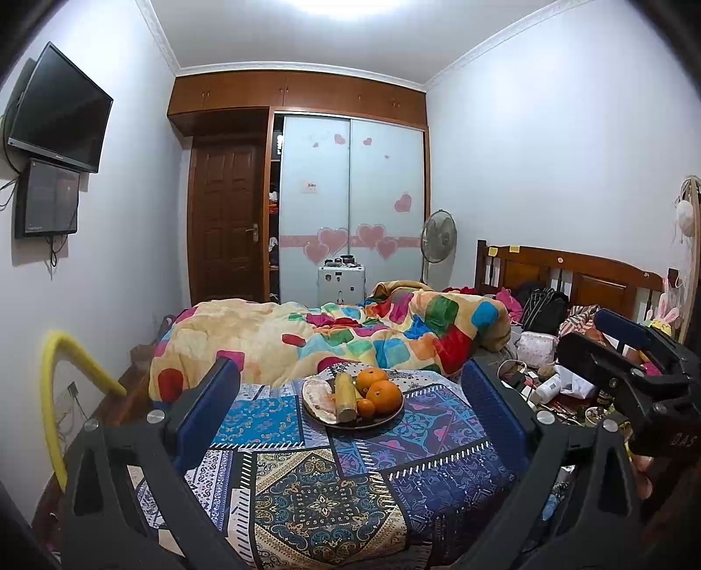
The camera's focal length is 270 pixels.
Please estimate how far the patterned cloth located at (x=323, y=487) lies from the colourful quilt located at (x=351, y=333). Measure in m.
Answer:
around 0.7 m
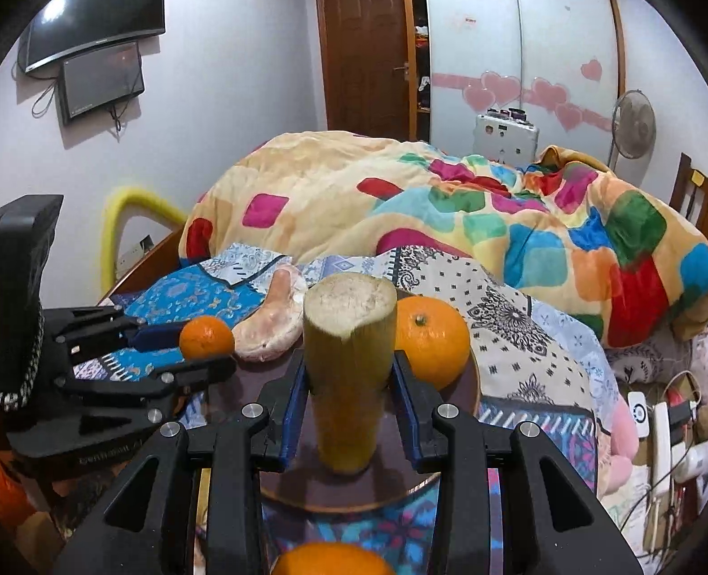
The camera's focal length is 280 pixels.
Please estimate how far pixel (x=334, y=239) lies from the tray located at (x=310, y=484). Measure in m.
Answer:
around 0.4 m
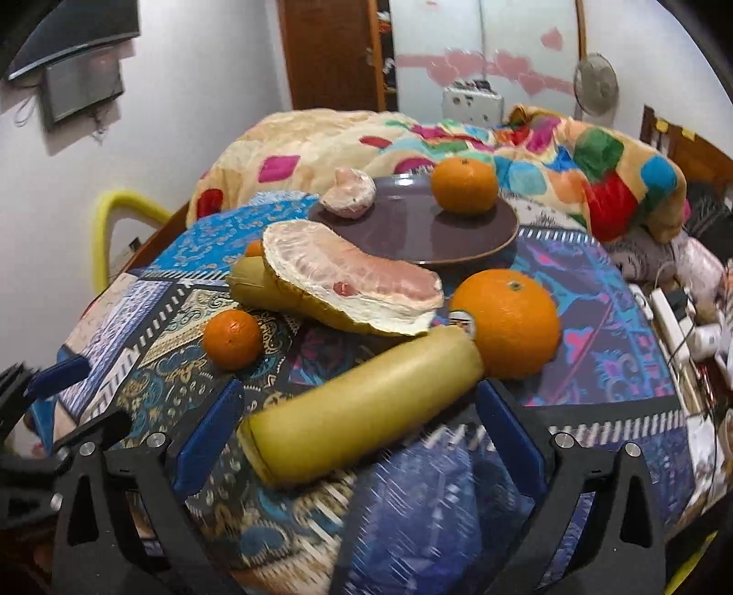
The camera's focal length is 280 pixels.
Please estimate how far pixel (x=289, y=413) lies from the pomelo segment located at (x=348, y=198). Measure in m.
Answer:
around 0.2 m
